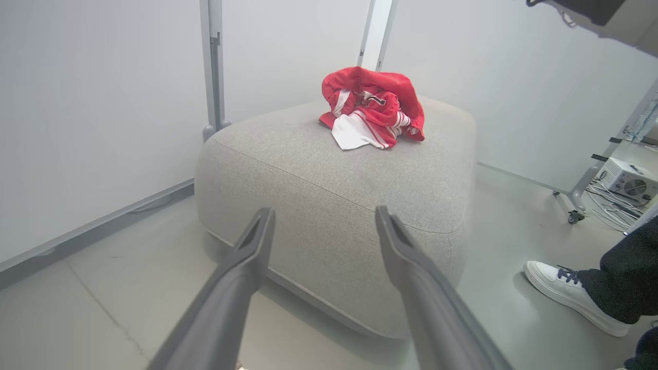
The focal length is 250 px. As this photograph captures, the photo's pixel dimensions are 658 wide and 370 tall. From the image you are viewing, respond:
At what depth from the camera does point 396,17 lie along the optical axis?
4.445 ft

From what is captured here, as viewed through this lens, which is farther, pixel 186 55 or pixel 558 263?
pixel 558 263

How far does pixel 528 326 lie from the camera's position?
64.3 centimetres

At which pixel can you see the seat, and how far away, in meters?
(329, 205), 0.412 meters

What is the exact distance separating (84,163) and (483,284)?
1.103m

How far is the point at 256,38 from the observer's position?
84.5 centimetres

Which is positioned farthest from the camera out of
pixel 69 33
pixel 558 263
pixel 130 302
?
pixel 558 263

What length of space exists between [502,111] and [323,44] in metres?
0.955

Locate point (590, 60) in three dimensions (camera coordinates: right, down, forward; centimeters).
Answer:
(112.5, -58.8, 101.1)

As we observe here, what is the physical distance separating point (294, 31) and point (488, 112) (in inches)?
40.78

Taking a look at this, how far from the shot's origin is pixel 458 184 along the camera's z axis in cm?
47.9

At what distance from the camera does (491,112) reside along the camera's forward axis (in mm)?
1281

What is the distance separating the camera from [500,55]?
3.859 ft

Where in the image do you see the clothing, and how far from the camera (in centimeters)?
[372, 105], 51.8 centimeters

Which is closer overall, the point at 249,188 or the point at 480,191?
the point at 249,188

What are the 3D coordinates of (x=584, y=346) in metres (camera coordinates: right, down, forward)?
(0.665, 0.392, 0.613)

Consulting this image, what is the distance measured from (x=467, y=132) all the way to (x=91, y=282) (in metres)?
1.119

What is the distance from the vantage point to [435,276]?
0.232 feet

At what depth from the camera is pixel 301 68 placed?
3.698 feet
